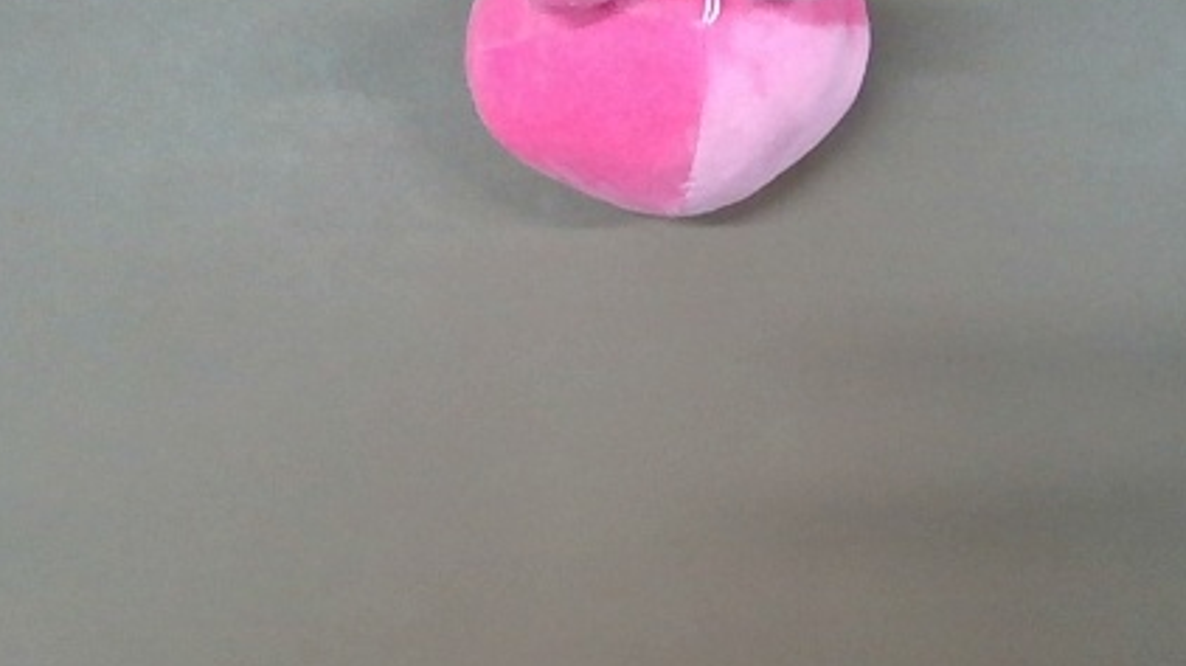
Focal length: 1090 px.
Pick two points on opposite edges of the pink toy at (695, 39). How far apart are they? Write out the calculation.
Real size ~ 18.2 cm
Opposite edges: (470, 88), (863, 4)
Size in the image = sqrt((863 - 470)**2 + (88 - 4)**2) = 402 px
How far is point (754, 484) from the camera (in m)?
0.619
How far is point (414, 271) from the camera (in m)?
0.598
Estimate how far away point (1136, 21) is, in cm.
55.3
